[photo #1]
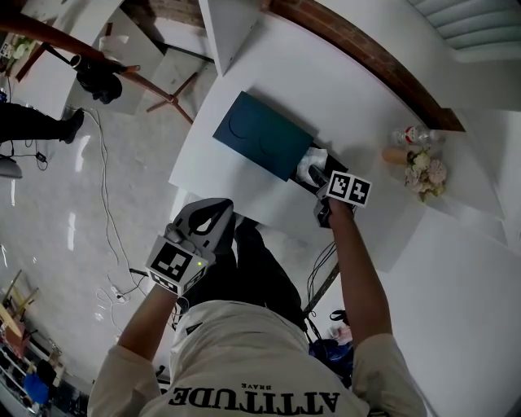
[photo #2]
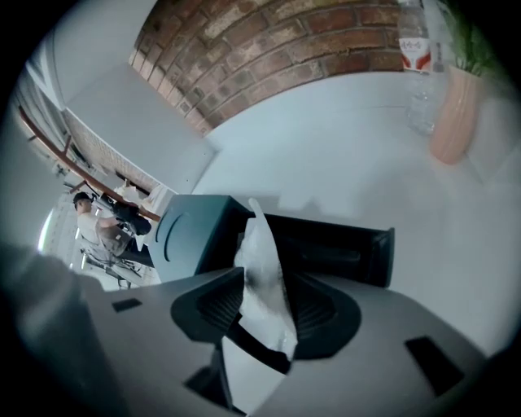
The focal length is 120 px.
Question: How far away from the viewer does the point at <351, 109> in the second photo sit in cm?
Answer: 18.1

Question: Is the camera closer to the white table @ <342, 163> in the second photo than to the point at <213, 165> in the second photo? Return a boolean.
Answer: true

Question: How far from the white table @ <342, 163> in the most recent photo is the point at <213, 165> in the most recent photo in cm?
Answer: 38.2

